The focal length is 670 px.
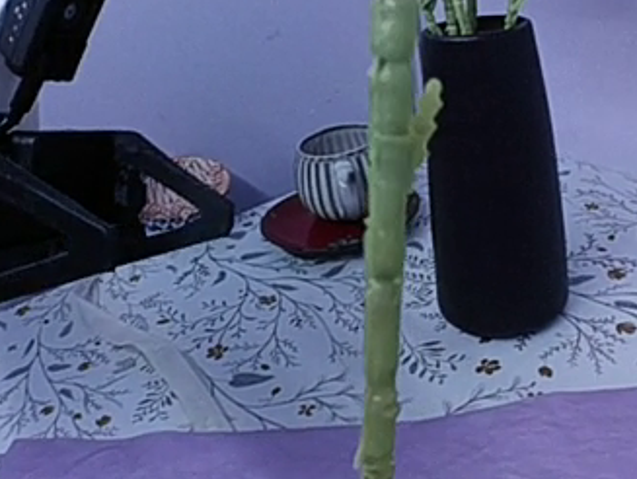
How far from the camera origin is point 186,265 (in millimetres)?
651

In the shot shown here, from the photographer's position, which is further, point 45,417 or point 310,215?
point 310,215

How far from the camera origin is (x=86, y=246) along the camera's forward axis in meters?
0.21

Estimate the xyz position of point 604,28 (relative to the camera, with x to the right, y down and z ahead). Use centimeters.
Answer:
(28.7, -21.3, 60.1)

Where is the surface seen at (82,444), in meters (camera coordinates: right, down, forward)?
(-0.165, 0.143, 0.429)

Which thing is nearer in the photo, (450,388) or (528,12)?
(450,388)

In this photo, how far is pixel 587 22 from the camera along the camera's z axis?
24.29 inches

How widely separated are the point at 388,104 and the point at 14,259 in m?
0.21

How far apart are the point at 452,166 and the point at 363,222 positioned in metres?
0.22

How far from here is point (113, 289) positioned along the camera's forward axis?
63.5 centimetres

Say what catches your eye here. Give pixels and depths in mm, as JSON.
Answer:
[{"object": "flower stem", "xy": [388, 141], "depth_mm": 70}]

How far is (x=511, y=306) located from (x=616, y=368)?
0.08m

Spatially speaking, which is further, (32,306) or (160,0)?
(160,0)

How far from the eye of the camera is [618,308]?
452mm

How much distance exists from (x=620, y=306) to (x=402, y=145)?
44.5 centimetres

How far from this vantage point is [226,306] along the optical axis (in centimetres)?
56.6

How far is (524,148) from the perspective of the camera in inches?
15.54

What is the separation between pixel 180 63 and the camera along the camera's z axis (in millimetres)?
723
